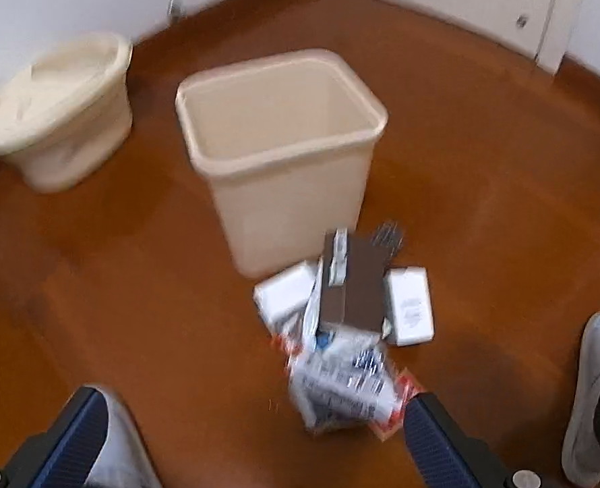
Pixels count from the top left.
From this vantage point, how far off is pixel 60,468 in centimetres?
About 7.3 cm.
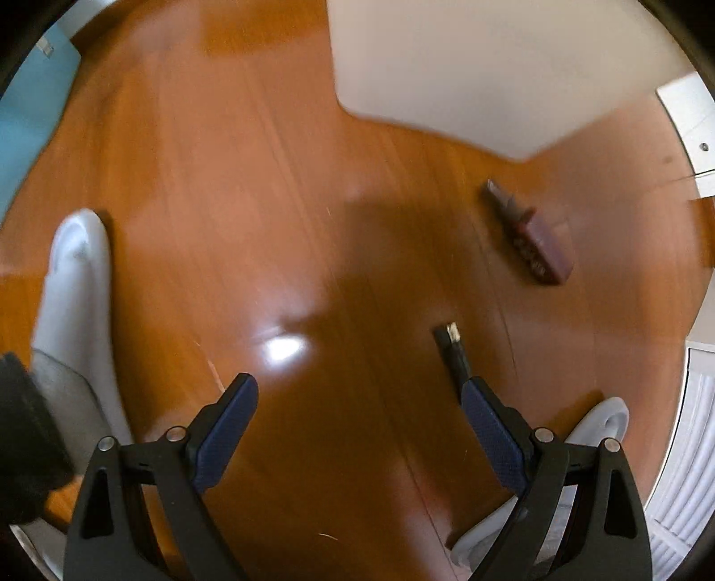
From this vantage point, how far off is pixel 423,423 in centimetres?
About 23.3 cm.
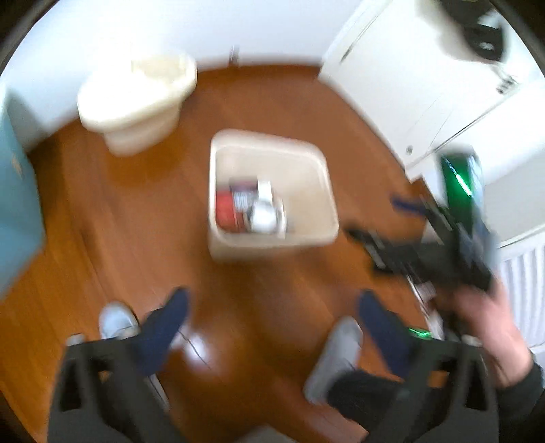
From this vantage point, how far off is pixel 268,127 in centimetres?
About 76.1 cm.
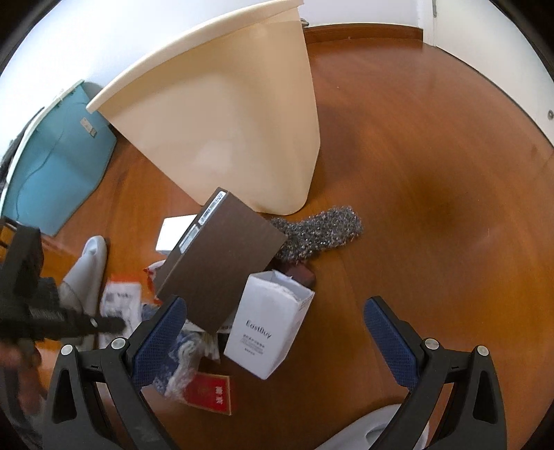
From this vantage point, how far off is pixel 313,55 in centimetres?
About 59.8 cm.
